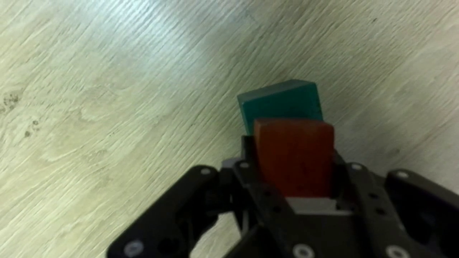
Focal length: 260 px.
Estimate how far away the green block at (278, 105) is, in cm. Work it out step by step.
Real size ≈ 5.1 cm
Edge pixels: (241, 113), (319, 97)
Size in pixels = √((319 − 241)² + (113 − 97)²) = 80 px
Distance from the camera = focal length × real size ÷ size in pixels = 260 × 5.1 ÷ 80 = 16.6 cm
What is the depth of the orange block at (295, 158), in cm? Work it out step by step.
Real size ≈ 3.9 cm
Edge pixels: (258, 158), (332, 158)
Size in pixels = 332 − 258 = 74 px
Distance from the camera = focal length × real size ÷ size in pixels = 260 × 3.9 ÷ 74 = 13.7 cm
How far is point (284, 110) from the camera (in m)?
0.169
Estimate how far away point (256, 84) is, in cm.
22.0
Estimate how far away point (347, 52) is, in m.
0.218
